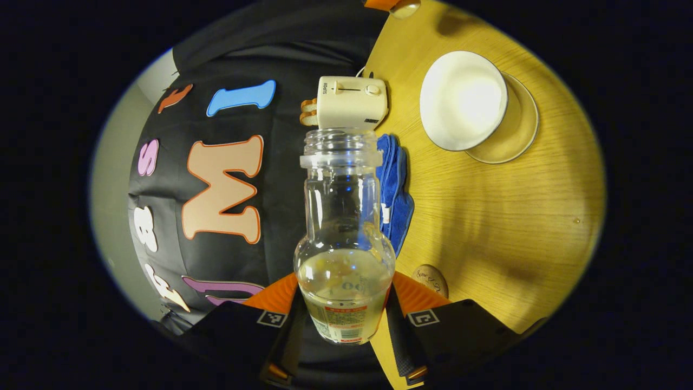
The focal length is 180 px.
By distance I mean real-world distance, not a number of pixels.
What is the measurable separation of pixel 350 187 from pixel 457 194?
0.140 meters

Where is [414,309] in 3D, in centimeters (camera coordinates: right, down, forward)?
(3.9, 7.1, 7.4)

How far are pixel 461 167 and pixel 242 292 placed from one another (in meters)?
0.721

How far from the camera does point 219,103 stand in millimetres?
393

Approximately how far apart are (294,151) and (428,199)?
0.397 m

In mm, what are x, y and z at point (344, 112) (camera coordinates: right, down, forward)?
(-3, -199, 311)

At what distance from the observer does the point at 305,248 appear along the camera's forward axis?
9.1cm

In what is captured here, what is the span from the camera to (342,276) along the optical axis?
82 millimetres

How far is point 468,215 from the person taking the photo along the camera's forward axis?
0.141 metres

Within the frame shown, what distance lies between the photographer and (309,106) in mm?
367

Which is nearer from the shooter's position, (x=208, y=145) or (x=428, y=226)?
(x=428, y=226)

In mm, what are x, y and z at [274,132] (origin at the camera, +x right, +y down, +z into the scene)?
(-213, -224, 453)

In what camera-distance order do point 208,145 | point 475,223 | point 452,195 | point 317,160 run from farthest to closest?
point 208,145
point 452,195
point 475,223
point 317,160

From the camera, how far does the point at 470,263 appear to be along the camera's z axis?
126 millimetres

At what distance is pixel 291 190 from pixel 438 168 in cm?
39.3

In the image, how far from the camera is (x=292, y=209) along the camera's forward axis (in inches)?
18.85

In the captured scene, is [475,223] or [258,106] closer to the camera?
[475,223]

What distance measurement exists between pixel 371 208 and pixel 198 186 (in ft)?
1.829

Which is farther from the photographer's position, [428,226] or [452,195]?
[428,226]

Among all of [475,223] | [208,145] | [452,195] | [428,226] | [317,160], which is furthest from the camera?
[208,145]

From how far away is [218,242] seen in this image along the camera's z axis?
0.424 metres

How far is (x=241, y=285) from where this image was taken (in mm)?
454

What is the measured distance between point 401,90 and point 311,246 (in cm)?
34.4
